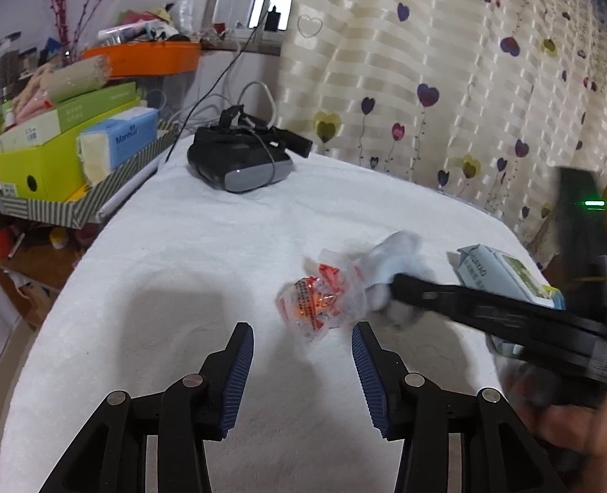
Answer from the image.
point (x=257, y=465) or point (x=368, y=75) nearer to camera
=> Point (x=257, y=465).
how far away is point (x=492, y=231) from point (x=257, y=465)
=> 0.580 m.
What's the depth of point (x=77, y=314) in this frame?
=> 0.152 m.
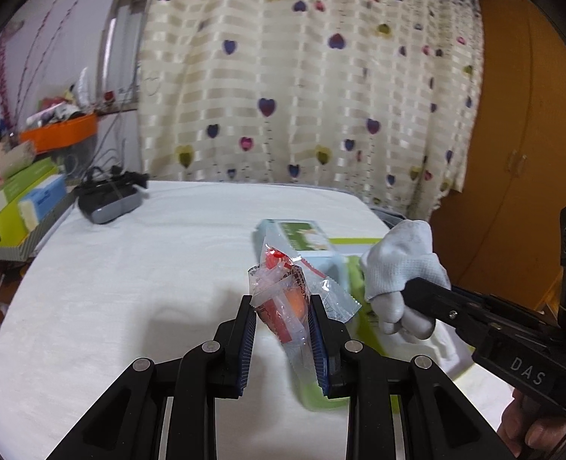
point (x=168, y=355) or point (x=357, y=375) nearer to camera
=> Point (x=357, y=375).
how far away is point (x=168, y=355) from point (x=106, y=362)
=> 0.075 m.
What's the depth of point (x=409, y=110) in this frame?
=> 0.746 m.
